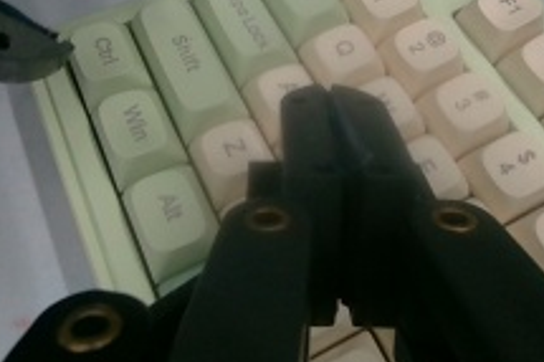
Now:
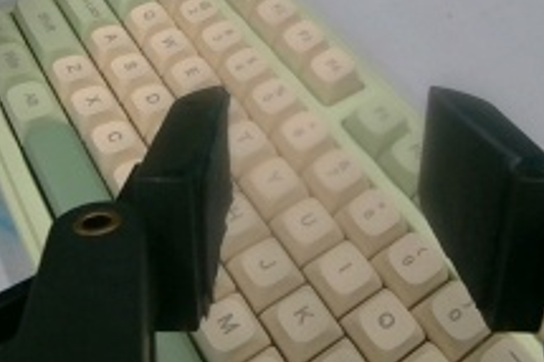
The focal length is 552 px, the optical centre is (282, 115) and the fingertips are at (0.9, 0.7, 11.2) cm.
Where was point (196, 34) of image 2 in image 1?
[422, 91]
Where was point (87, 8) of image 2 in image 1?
[245, 28]
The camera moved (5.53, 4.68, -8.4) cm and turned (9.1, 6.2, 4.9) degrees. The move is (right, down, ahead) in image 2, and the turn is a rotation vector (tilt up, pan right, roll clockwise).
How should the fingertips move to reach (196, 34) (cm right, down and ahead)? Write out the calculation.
Match in image 1: (422, 91)
Lens distortion: small
Without the rotation = (422, 91) rotated by (-9.1, -6.2, -4.9) degrees = (362, 169)
Shift in x = 362 - 196 = 166 px
Pixels from centre = 362 - 282 = 80 px
Depth = (focal length × move right - pixels from centre × move ahead) / shift = (552 × 5.53 - 80 × (-8.4)) / 166 = (3052.56 - (-672)) / 166 = 3724.56 / 166 = 22.4 cm
Right of the camera = (x - centre x) × depth / focal length = (196 - 282) × 22.4 / 552 = -3.5 cm
Down from the camera = (y - centre y) × depth / focal length = (34 - 115) × 22.4 / 552 = -3.3 cm
Offset = (right, down, depth) - fingertips = (-3.5, -3.3, 22.4) - (0.9, 0.7, 11.2) = (-4.4, -4.0, 11.2) cm
Would the fingertips close on that exact spot? no
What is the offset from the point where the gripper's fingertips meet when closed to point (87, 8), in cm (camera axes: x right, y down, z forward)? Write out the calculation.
Match in image 1: (245, 28)
Lens distortion: small
Without the rotation = (245, 28) rotated by (-9.1, -6.2, -4.9) degrees = (181, 122)
Shift in y = 122 - 8 = 114 px
Pixels from centre = 122 - 115 = 7 px
Depth = (focal length × move down - pixels from centre × move ahead) / shift = (552 × 4.68 - 7 × (-8.4)) / 114 = (2583.36 - (-58.8)) / 114 = 2642.16 / 114 = 23.2 cm
Right of the camera = (x - centre x) × depth / focal length = (87 - 282) × 23.2 / 552 = -8.2 cm
Down from the camera = (y - centre y) × depth / focal length = (8 - 115) × 23.2 / 552 = -4.5 cm
Offset = (right, down, depth) - fingertips = (-8.2, -4.5, 23.2) - (0.9, 0.7, 11.2) = (-9.1, -5.2, 12.0) cm
Would the fingertips close on that exact spot? no
